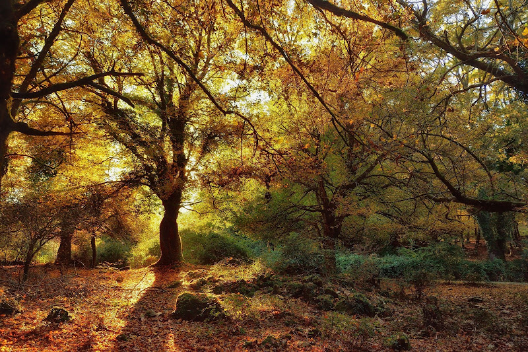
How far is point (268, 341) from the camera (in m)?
5.867
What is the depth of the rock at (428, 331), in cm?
718.4
